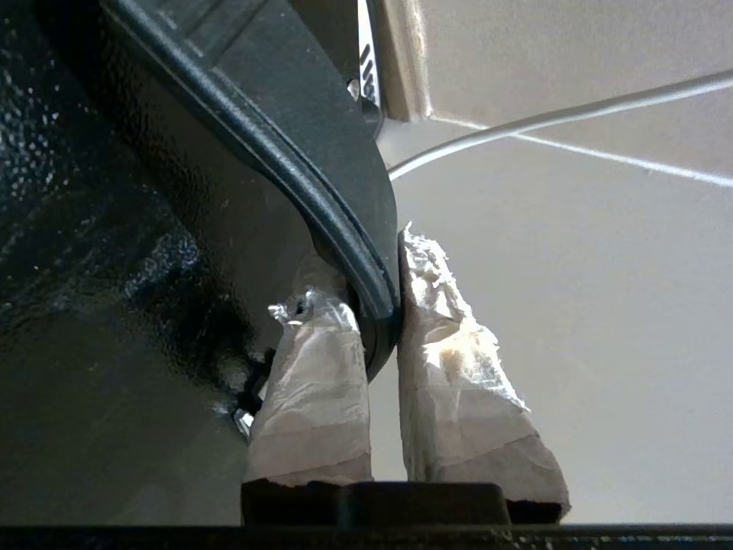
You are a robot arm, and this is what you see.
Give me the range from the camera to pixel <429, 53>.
Approx. 42.4 cm
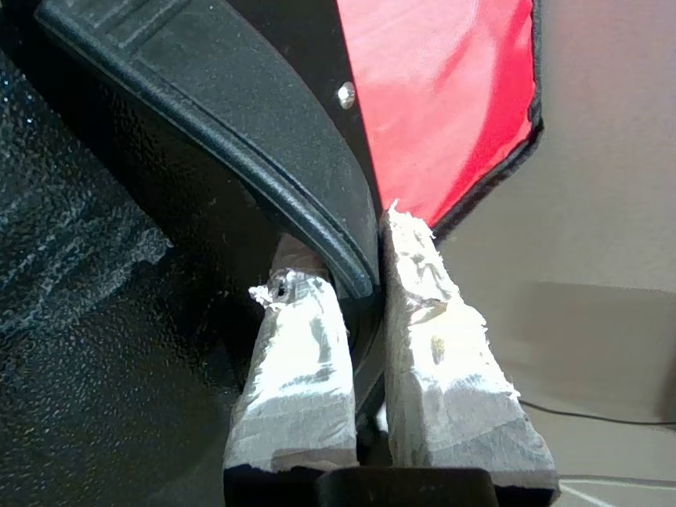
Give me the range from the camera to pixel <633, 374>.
Approx. 48.3 cm
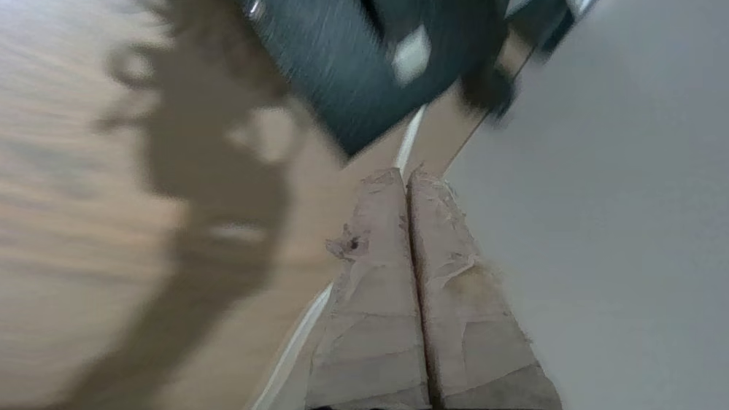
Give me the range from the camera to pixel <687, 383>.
Approx. 37.7 cm
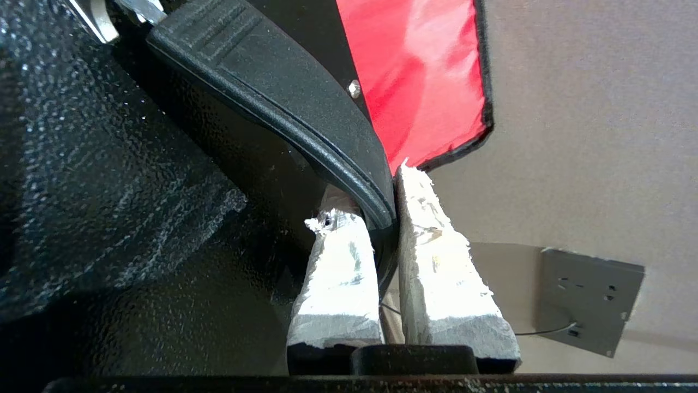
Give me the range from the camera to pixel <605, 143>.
Approx. 30.5 cm
